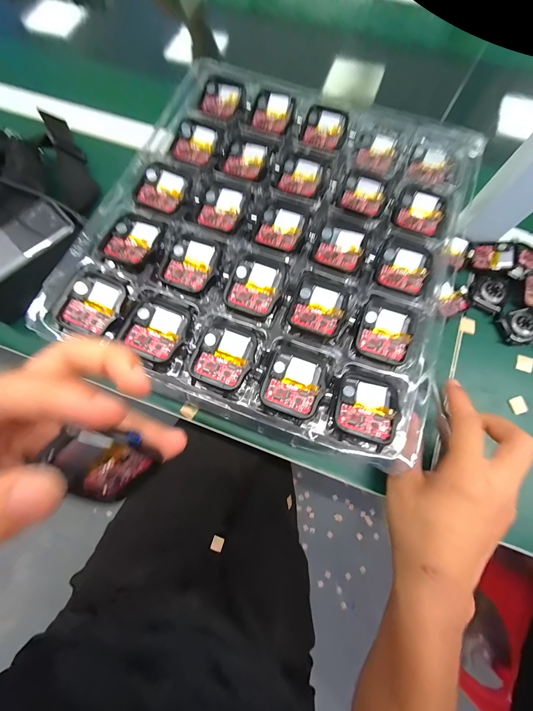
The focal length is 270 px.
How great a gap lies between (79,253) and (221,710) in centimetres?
41.1

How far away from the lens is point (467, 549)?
0.617ft

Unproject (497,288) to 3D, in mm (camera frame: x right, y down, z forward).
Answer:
(249, -72, 291)

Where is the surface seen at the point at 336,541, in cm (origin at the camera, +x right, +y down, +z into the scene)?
(22.1, 59.1, 85.8)

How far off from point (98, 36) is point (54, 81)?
24.3cm

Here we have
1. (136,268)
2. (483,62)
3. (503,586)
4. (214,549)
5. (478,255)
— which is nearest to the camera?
(136,268)

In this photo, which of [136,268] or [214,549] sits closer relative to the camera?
[136,268]

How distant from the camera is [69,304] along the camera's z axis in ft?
0.603

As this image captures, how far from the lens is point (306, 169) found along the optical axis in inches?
8.90

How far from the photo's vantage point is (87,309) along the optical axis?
7.21 inches

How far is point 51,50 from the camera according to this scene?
3.112 feet

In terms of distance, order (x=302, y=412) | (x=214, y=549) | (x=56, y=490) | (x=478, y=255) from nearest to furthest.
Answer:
(x=56, y=490) < (x=302, y=412) < (x=478, y=255) < (x=214, y=549)

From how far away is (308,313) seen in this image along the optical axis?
188mm

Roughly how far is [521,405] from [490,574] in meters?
0.613

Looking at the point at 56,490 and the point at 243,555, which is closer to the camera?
the point at 56,490

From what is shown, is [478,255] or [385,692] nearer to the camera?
[385,692]

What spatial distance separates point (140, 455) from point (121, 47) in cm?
174.4

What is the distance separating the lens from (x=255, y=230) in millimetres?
207

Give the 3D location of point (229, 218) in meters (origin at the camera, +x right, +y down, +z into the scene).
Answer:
(-0.029, -0.106, 0.208)

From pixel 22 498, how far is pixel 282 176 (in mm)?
257

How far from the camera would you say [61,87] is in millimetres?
1045

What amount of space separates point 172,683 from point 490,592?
71.4 centimetres

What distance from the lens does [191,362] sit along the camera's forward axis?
0.175 m
